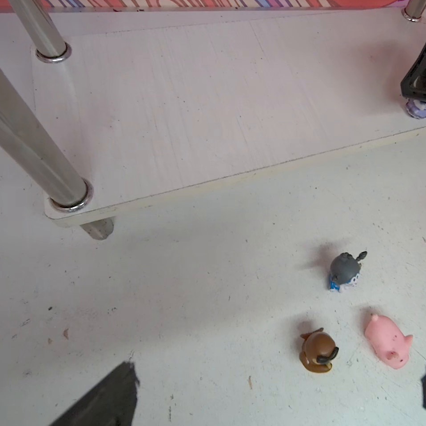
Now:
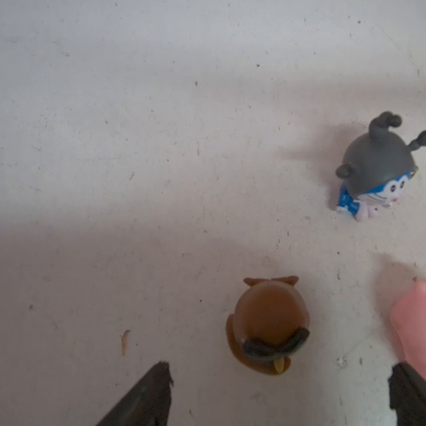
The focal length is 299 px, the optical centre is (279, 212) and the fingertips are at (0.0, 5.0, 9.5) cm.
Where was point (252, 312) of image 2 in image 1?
[314, 347]
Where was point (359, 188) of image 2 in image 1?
[340, 282]
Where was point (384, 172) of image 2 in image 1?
[349, 274]
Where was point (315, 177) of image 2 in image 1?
[315, 276]
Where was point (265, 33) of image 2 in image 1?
[272, 205]
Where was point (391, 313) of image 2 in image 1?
[365, 333]
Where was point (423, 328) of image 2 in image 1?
[378, 336]
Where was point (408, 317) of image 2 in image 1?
[372, 332]
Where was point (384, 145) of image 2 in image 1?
[347, 263]
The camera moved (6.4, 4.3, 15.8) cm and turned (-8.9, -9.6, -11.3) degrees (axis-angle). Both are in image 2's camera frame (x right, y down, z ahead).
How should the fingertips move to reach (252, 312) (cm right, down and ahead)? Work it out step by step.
In image 1: (314, 347)
Lens distortion: small
Without the rotation = (314, 347) rotated by (8.9, 9.6, 11.3) degrees = (340, 306)
Disparity in x = 340 − 252 = 88 px
Pixels from centre = 340 − 279 = 61 px
Depth = (focal length × move right − pixels from centre × move ahead) / disparity = (299 × 6.4 − 61 × 15.8) / 88 = (1913.6 − 963.8) / 88 = 949.8 / 88 = 10.8 cm
Right of the camera ≈ -1.0 cm
Down from the camera ≈ 3.4 cm
Offset = (right, down, depth) − fingertips = (-1.0, 3.4, 10.8) − (0.0, 5.0, 9.5) = (-1.0, -1.6, 1.3) cm
Between the fingers? no
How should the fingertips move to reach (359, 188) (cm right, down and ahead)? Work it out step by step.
In image 1: (340, 282)
Lens distortion: small, but non-square pixels can throw off triangulation
Depth ≈ 12.1 cm
Right of the camera = (x − centre x) × depth / focal length = (359 − 279) × 12.1 / 299 = 3.2 cm
Down from the camera = (y − centre y) × depth / focal length = (188 − 212) × 12.1 / 299 = -1.0 cm
Offset = (right, down, depth) − fingertips = (3.2, -1.0, 12.1) − (0.0, 5.0, 9.5) = (3.2, -6.0, 2.6) cm
Between the fingers? no
